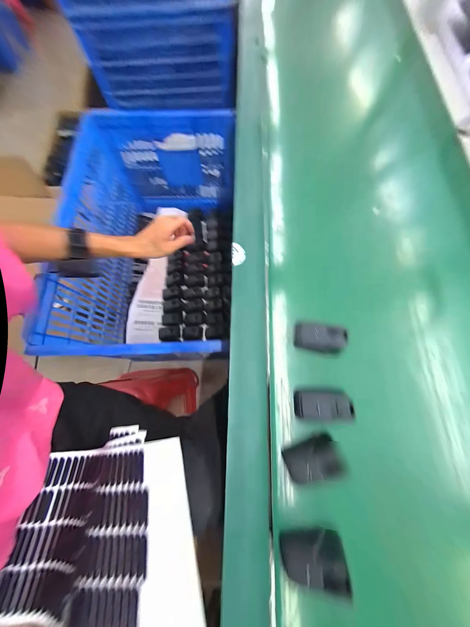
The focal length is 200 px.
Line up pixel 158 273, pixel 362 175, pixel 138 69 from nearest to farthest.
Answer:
pixel 158 273 → pixel 138 69 → pixel 362 175

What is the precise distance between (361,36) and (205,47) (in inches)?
32.13

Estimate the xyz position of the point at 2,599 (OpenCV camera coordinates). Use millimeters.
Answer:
(-289, 354, 251)

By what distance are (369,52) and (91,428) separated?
76.98 inches

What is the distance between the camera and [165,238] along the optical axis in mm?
426

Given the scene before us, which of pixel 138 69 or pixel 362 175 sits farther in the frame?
pixel 362 175

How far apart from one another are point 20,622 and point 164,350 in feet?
1.141

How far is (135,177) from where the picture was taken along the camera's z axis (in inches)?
29.34

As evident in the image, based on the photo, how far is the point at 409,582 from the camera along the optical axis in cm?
85.9

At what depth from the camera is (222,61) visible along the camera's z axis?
2.687ft

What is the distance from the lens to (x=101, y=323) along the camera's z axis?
59.6cm

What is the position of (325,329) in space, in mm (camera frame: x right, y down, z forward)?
(123, 22, 275)

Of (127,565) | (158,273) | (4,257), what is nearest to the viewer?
(127,565)

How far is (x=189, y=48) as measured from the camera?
791 mm

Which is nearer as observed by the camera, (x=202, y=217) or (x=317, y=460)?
(x=317, y=460)

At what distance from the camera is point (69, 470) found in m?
0.315

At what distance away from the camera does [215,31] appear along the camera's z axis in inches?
29.59

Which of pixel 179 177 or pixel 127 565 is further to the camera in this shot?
pixel 179 177

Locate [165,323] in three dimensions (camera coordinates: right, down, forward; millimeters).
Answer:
(-227, 34, 663)

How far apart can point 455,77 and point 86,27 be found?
1.212 metres

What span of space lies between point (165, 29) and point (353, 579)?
2359mm

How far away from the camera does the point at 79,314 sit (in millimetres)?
520

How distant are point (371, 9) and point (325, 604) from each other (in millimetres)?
2520
